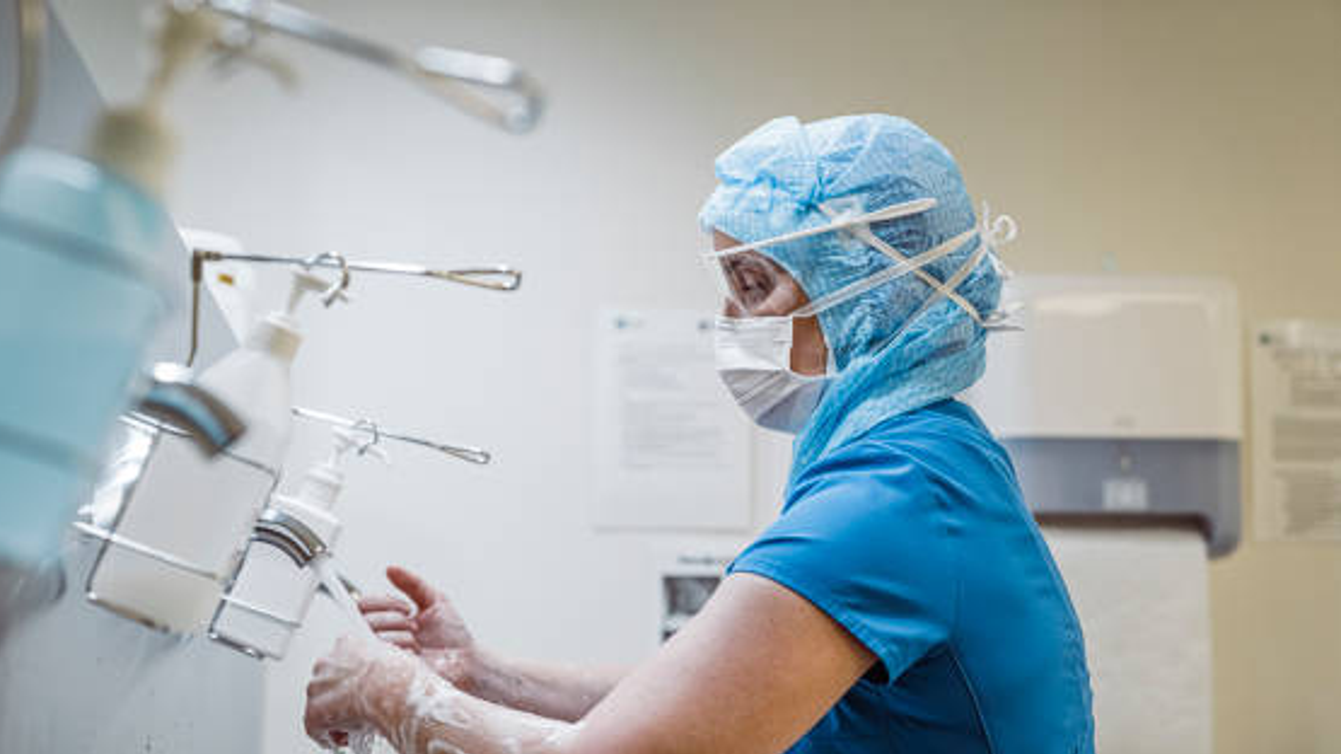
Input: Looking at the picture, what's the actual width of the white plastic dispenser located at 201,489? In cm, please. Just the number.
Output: 8
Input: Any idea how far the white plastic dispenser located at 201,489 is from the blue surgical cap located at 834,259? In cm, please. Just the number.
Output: 75
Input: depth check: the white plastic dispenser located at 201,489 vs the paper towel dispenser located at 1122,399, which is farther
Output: paper towel dispenser
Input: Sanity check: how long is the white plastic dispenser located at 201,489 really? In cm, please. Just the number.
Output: 24
